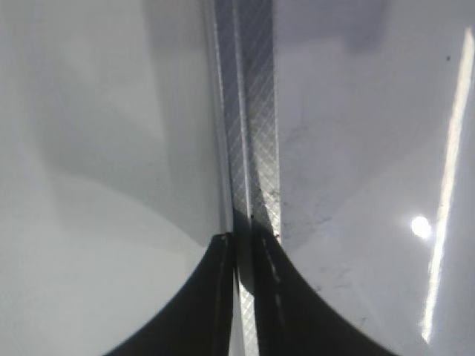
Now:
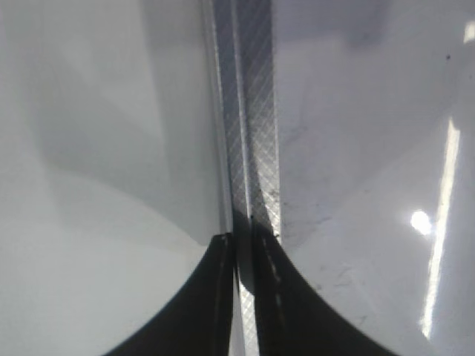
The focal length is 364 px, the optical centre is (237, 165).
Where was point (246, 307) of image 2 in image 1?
[246, 307]
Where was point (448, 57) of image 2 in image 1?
[448, 58]
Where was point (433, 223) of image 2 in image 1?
[433, 224]
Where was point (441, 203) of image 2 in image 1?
[441, 204]
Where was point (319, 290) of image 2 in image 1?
[319, 291]
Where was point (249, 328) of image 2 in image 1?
[248, 329]
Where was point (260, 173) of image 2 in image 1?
[260, 172]
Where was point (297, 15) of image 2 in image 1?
[298, 18]
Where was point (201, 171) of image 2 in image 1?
[201, 172]
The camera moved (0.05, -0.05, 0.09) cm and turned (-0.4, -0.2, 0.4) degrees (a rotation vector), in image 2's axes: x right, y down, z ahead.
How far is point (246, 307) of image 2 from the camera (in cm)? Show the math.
In image 1: (246, 307)
Lens distortion: small
Corrected for the turn = (246, 307) rotated by (0.4, 0.2, -0.4) degrees = (248, 304)
Shift in y = 304 - 307 = -3 px, too small to triangulate
Depth ~ 13.1 cm
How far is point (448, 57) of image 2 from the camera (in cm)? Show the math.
In image 1: (448, 58)
Lens distortion: small
Corrected for the turn = (448, 58) rotated by (0.4, 0.2, -0.4) degrees = (449, 54)
Shift in y = 54 - 57 = -3 px, too small to triangulate
Depth ~ 10.7 cm
